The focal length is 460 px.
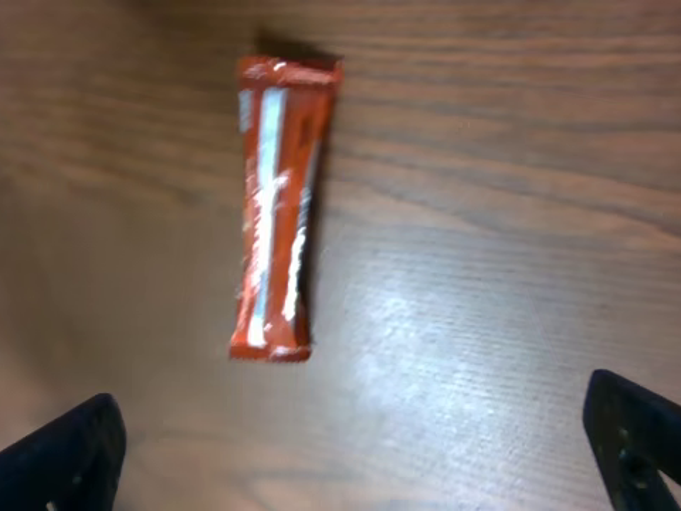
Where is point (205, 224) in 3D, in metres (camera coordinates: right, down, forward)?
(-0.084, -0.019, 0.285)

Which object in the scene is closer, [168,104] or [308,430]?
[168,104]

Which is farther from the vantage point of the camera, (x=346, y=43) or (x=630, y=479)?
(x=346, y=43)

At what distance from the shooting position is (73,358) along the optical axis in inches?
14.62

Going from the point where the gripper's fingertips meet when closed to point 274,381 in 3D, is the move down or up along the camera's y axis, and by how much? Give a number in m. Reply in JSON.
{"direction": "down", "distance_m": 0.050}

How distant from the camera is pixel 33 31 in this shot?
279 mm

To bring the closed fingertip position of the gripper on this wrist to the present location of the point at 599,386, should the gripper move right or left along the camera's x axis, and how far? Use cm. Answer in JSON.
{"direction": "right", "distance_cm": 5.1}

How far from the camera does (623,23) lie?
18.5cm

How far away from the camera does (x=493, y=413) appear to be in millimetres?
263

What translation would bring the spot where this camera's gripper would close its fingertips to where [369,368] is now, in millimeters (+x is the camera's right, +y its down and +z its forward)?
(18, 34, 185)

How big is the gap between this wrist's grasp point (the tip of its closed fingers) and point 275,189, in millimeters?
158

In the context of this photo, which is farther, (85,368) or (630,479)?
(85,368)

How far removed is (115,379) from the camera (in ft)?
1.188

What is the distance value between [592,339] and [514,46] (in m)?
0.147

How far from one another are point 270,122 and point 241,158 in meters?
0.044

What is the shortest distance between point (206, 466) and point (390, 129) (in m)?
0.293

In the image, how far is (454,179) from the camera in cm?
22.7

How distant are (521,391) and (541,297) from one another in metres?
0.057

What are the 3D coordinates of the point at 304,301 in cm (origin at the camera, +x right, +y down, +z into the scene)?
(-2.2, 2.8, 28.0)

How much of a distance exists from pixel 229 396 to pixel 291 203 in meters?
0.168

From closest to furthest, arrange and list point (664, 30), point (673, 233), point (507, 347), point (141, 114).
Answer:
point (664, 30)
point (673, 233)
point (507, 347)
point (141, 114)

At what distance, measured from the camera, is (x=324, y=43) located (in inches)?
8.90

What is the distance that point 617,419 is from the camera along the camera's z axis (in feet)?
0.276

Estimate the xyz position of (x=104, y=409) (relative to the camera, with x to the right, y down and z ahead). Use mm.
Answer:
(-45, 29, 88)

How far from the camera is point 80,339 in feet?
1.183

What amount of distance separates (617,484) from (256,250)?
201 mm

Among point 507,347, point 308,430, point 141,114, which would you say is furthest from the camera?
point 308,430
